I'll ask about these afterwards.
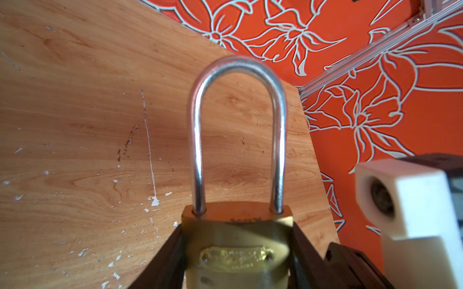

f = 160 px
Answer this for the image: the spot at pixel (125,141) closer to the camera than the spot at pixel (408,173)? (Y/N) N.
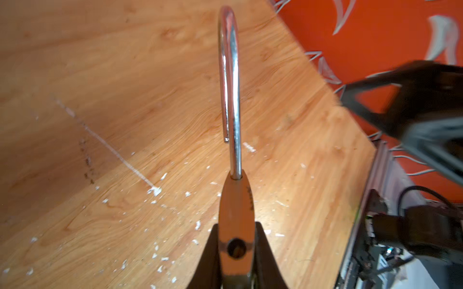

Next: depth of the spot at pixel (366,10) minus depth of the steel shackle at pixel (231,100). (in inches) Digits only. 14
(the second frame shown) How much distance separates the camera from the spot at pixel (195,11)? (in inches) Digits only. 14
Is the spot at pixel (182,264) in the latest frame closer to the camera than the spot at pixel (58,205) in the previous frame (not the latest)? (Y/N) N.
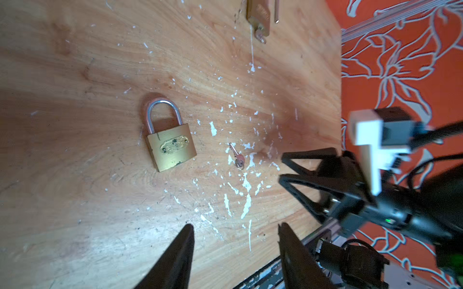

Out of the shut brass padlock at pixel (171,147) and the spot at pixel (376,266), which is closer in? shut brass padlock at pixel (171,147)
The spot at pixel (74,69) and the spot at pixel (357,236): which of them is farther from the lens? spot at pixel (357,236)
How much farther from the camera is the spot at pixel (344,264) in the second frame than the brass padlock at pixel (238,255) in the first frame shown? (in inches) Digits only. 10
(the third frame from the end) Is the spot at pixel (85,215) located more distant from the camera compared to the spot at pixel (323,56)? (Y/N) N.
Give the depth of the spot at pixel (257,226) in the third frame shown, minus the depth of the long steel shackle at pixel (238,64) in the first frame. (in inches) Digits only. 9
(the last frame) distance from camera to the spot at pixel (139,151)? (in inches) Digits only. 7
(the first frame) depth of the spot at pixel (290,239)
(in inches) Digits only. 3
